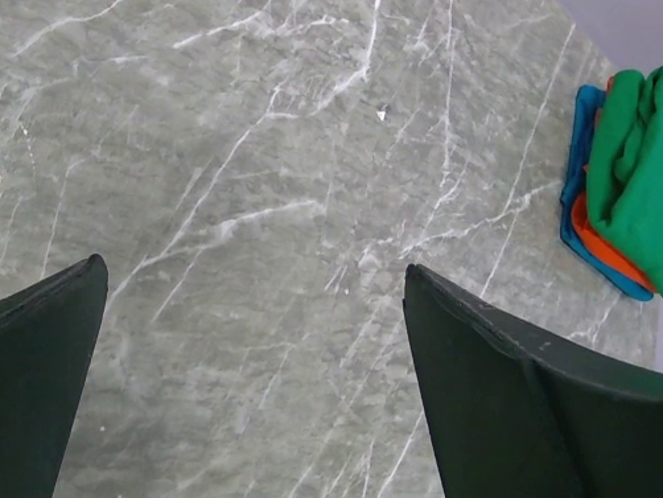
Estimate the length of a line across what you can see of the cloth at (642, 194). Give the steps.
Physical size ≈ 22.6 cm
Endpoints: (642, 75), (642, 270)
Size in the image = 270 - 75 = 195 px
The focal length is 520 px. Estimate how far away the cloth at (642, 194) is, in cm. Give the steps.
Distance from the camera = focal length * physical size / size in the image = 520 * 22.6 / 195 = 60.3 cm
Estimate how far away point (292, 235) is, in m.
0.40
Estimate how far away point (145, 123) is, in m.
0.34
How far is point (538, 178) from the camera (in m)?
0.59
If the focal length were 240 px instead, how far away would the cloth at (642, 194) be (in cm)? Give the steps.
Distance from the camera = focal length * physical size / size in the image = 240 * 22.6 / 195 = 27.8 cm
